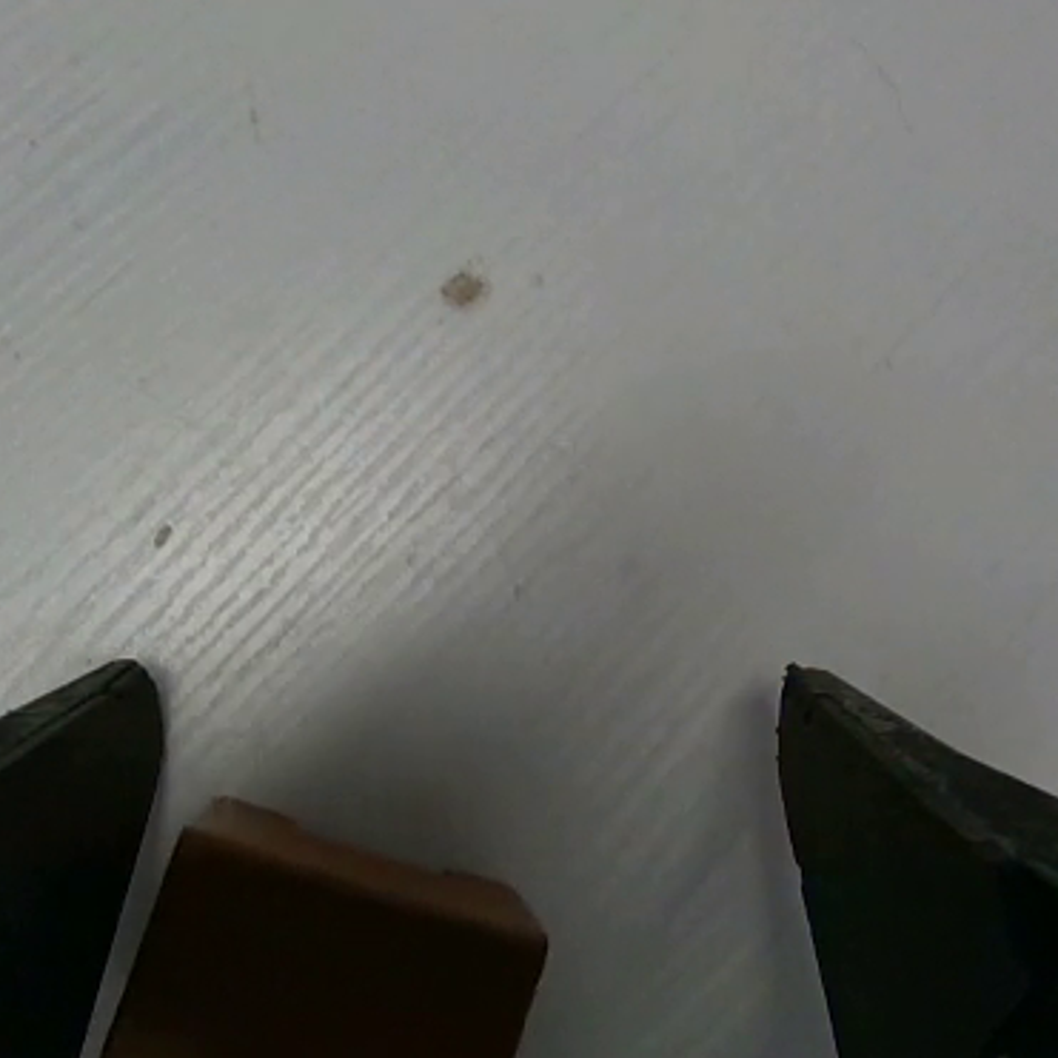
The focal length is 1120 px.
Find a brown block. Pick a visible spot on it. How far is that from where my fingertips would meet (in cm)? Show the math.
Where the fingertips would meet: at (462, 693), depth: about 14.9 cm
Brown block: at (326, 996), depth: about 12.5 cm
Forward = object depth - fingertip depth = 12.5 - 14.9 = -2.4 cm
Right of the fingertips: about -1.5 cm
Down from the fingertips: about 3.2 cm
Straight-line distance = sqrt(forward^2 + right^2 + down^2) = sqrt((-2.4)^2 + (-1.5)^2 + 3.2^2) = 4.3 cm
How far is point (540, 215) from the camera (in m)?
0.163
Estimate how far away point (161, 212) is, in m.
0.156
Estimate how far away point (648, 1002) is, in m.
0.156
